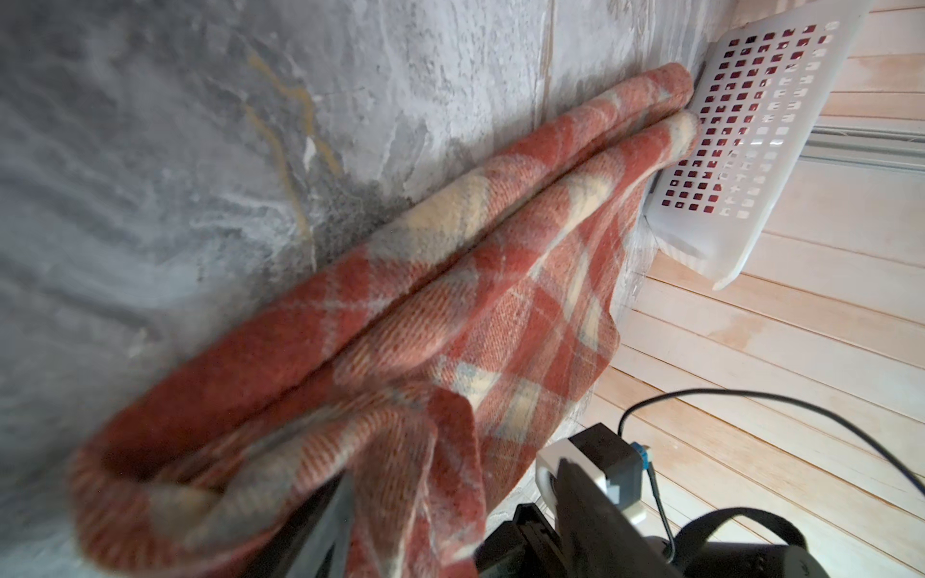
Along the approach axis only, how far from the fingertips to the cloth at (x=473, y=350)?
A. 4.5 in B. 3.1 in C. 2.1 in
C. 2.1 in
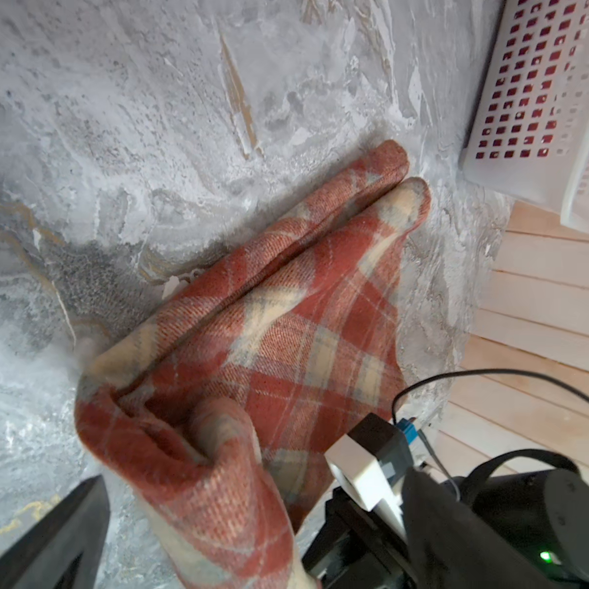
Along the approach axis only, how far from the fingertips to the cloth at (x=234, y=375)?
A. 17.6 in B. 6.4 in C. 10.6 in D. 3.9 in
D. 3.9 in
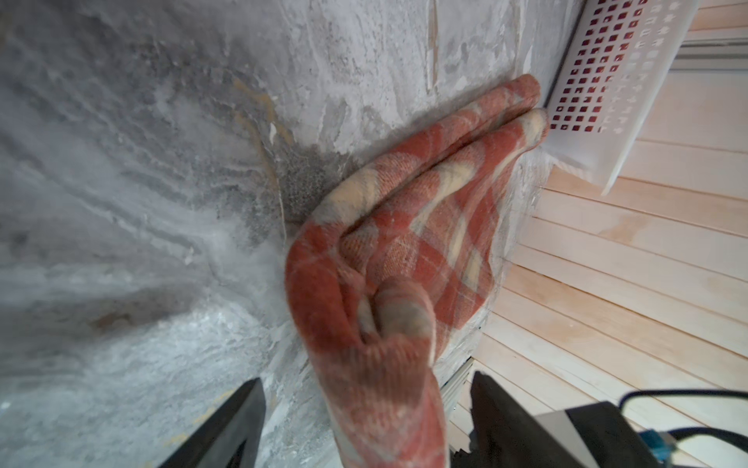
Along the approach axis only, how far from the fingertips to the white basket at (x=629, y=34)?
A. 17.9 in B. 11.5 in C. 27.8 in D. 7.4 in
B. 11.5 in
